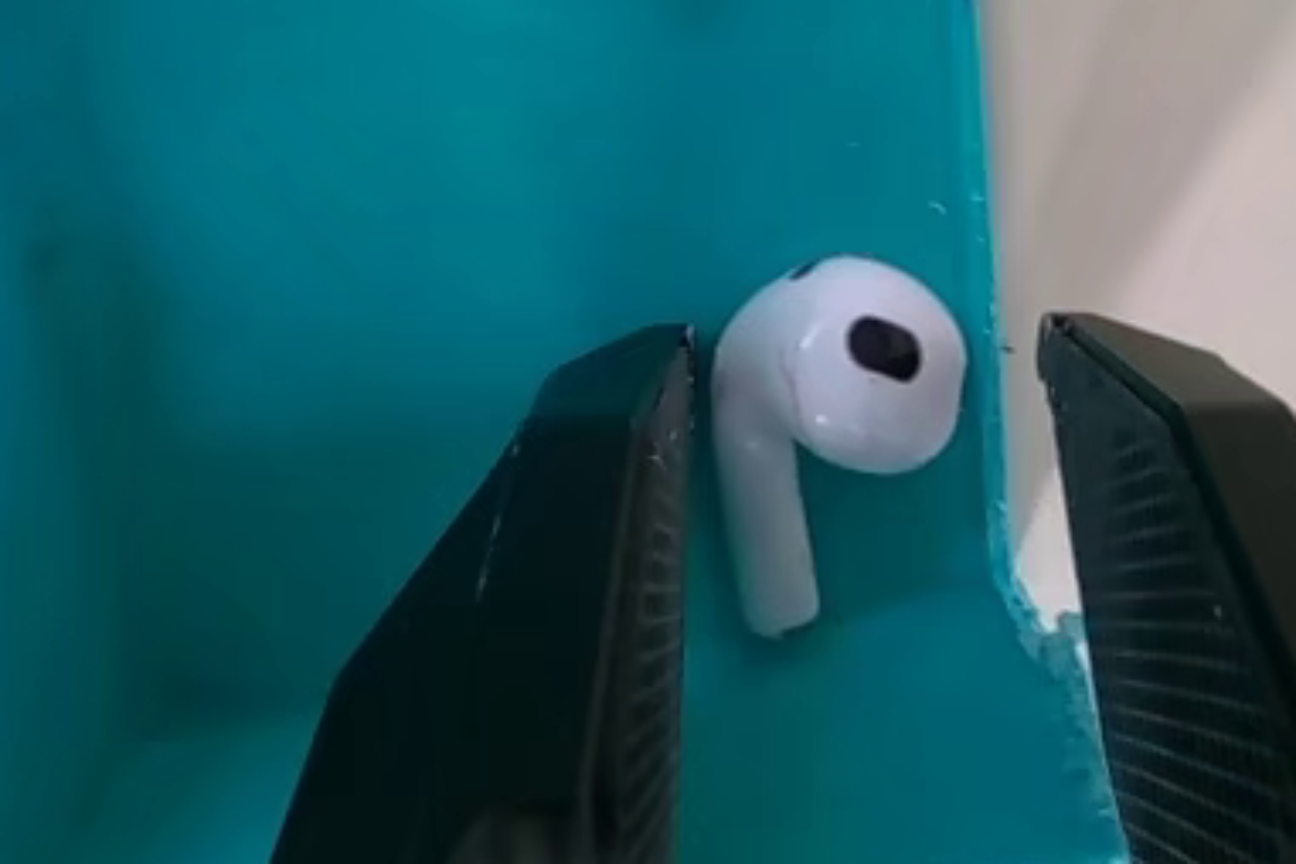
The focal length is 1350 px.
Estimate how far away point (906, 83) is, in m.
0.107
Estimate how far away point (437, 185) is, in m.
0.101
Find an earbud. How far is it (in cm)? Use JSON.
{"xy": [841, 362], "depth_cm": 10.1}
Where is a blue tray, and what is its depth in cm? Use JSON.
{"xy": [216, 107], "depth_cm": 9.7}
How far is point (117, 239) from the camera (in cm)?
9.9
